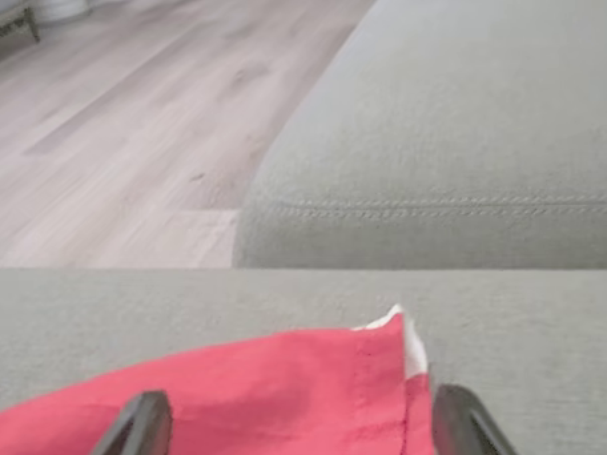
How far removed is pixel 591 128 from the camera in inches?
17.87

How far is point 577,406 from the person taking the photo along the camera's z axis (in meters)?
0.208

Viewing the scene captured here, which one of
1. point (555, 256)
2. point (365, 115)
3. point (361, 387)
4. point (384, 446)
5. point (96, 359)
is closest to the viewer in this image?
point (384, 446)

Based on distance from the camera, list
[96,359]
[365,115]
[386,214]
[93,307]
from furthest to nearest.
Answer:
[365,115] > [386,214] > [93,307] > [96,359]

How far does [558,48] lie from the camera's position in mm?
559

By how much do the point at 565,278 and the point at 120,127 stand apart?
5.311 ft

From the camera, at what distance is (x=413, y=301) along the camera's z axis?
29.3cm

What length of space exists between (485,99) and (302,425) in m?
0.364

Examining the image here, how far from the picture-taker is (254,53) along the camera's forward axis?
2176 millimetres

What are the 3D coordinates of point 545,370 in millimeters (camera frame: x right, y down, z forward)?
(85, 50, 228)

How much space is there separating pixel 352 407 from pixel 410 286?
0.348ft

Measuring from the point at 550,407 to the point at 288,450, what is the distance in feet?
0.286

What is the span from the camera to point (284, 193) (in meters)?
0.499

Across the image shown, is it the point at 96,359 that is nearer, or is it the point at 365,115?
the point at 96,359

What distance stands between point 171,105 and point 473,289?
1.663 metres

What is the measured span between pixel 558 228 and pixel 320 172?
171 millimetres

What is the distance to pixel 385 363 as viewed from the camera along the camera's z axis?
0.219 metres

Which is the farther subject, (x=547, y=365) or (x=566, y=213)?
(x=566, y=213)

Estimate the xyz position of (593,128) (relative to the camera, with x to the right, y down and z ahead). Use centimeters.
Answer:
(19.0, -6.3, 45.4)

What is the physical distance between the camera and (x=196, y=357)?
0.742 feet

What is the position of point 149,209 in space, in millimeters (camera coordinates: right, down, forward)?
(-303, -33, 1320)

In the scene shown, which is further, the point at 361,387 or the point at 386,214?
the point at 386,214

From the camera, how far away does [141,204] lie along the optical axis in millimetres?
1339
